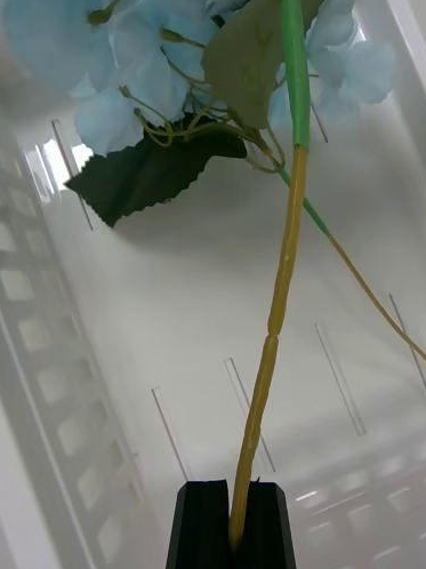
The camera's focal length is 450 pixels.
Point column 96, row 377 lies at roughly 27.1 cm from the camera.
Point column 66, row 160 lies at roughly 28.7 cm from the camera.
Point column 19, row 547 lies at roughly 17.6 cm from the camera.
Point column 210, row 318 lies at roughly 28.1 cm from the camera.
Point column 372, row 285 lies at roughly 28.1 cm from the camera.
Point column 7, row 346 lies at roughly 19.6 cm from the camera.
